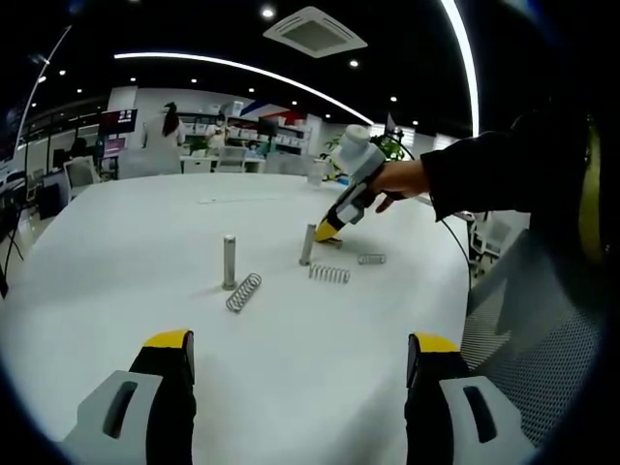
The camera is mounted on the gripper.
The vector from the surface at [281, 319] to the surface at [215, 134] has a length of 4351 mm.
The distance from the camera to the surface at [233, 153] is 2868 mm.
The extra depth of the surface at [391, 258] over the surface at [281, 319] is 176 mm.
Between the surface at [391, 258] and the surface at [233, 153], the distance is 3136 mm.
Of the surface at [215, 134] and the surface at [262, 396], the camera is farther from the surface at [215, 134].
Given the surface at [453, 124] and the surface at [395, 356], the farther one from the lens is the surface at [453, 124].
